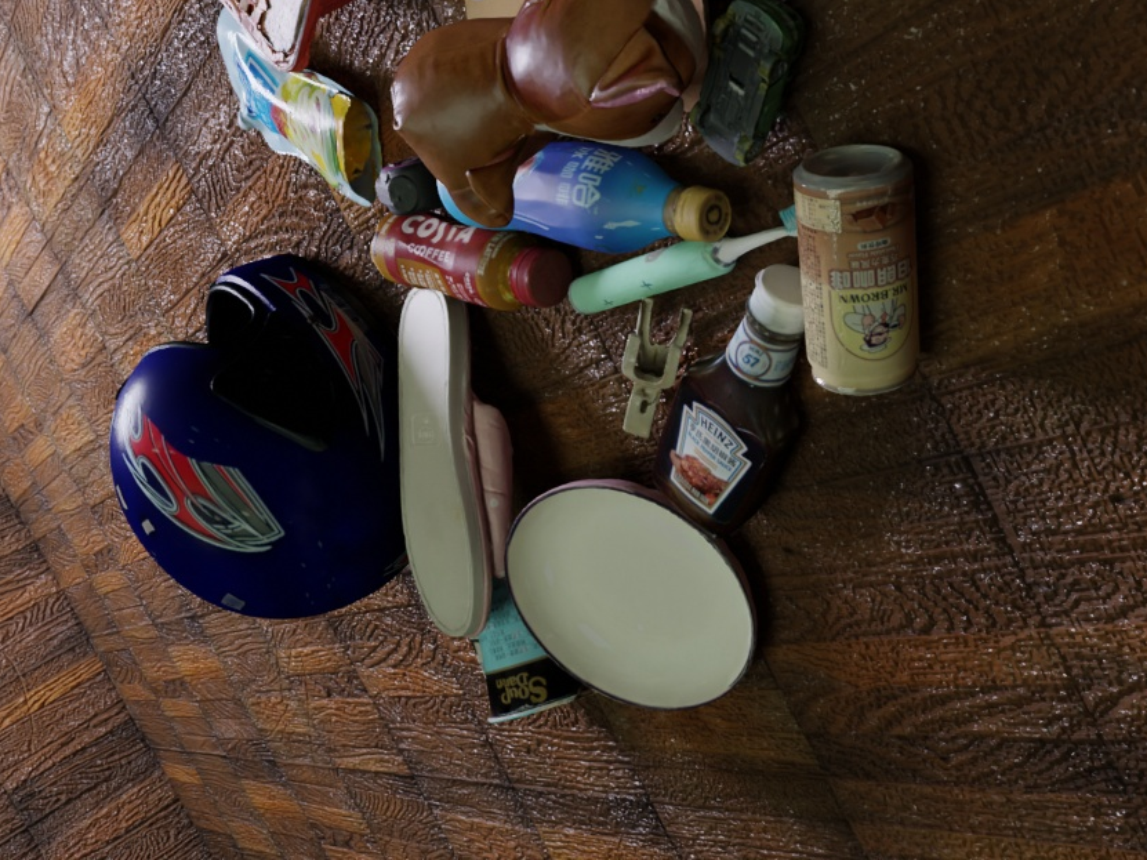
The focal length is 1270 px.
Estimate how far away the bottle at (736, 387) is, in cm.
75.7
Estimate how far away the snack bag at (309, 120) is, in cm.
100.0
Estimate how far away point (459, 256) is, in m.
0.860
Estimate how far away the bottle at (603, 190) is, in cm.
76.5
